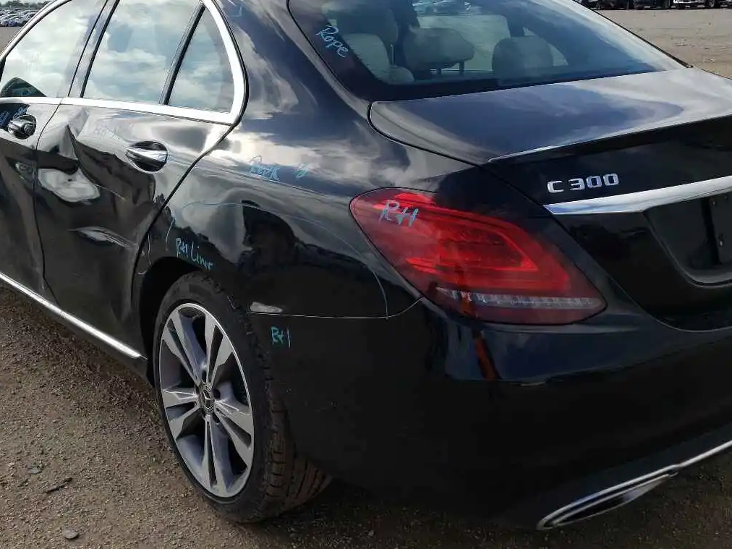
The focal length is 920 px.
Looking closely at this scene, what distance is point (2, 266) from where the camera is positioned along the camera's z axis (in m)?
4.13

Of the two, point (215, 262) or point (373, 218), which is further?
point (215, 262)

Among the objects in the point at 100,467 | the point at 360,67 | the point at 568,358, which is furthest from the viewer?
the point at 100,467

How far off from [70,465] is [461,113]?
74.7 inches

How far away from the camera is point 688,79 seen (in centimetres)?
277

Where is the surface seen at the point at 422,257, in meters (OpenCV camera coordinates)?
(0.13, -0.04, 2.04)

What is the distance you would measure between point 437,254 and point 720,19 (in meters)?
34.2

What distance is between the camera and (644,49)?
10.4 feet

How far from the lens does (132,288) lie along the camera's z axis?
9.97 feet

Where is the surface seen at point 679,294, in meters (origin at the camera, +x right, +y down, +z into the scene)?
(0.72, 0.05, 2.10)

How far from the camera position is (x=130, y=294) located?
3061 mm

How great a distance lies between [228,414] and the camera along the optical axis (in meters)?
2.68

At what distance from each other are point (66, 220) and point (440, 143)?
179 cm

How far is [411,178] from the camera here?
2.11m

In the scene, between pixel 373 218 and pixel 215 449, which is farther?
pixel 215 449

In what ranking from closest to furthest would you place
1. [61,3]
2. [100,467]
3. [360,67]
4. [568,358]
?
[568,358], [360,67], [100,467], [61,3]

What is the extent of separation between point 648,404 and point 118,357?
1935mm

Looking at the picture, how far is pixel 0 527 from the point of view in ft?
9.48

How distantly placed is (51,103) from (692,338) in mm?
2675

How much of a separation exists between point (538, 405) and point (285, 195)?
853 millimetres

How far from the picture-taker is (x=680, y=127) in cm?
216

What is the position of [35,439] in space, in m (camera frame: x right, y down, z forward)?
(-1.20, 0.60, 3.42)

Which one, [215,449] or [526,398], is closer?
[526,398]
